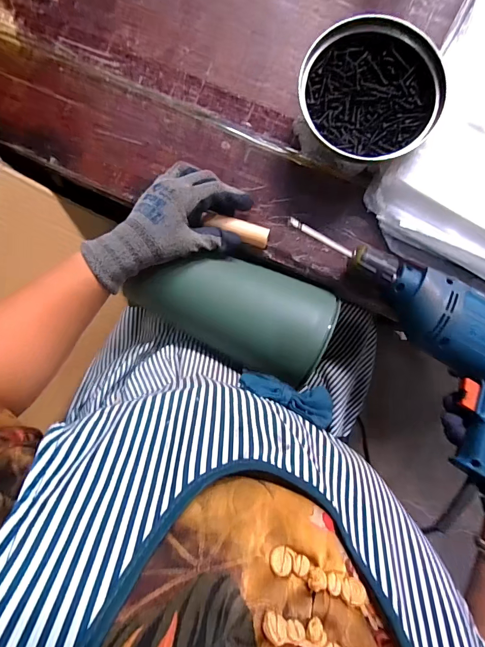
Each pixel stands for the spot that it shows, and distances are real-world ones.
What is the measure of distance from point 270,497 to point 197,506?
0.139ft

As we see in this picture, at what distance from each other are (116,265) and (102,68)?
27.8 cm

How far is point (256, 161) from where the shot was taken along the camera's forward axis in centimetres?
43.1

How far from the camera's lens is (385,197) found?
409 mm

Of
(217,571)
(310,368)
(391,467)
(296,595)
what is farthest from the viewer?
(391,467)

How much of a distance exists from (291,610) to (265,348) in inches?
9.94

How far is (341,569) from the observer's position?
18.6 centimetres

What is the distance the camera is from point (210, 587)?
14.9cm

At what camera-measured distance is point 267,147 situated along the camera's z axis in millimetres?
430

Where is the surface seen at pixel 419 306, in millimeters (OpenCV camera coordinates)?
(188, -18, 371)

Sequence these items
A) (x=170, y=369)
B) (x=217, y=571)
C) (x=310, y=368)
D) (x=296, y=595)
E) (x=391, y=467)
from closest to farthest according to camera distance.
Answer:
(x=217, y=571)
(x=296, y=595)
(x=310, y=368)
(x=170, y=369)
(x=391, y=467)

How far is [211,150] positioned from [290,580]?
43.2 centimetres

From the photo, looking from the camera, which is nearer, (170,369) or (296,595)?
(296,595)

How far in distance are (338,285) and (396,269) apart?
7.3 centimetres

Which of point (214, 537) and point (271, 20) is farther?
point (271, 20)

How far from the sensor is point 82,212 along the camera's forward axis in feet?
1.596

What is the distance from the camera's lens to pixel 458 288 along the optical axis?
373 mm

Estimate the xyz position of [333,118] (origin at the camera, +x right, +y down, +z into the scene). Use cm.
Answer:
(10.2, -22.9, 39.0)

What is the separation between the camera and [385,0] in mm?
425

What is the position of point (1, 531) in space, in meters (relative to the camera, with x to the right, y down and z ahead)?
(-0.096, 0.083, 0.144)

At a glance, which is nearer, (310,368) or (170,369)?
(310,368)

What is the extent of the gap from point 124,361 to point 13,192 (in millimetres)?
250

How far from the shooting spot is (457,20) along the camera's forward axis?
417 mm
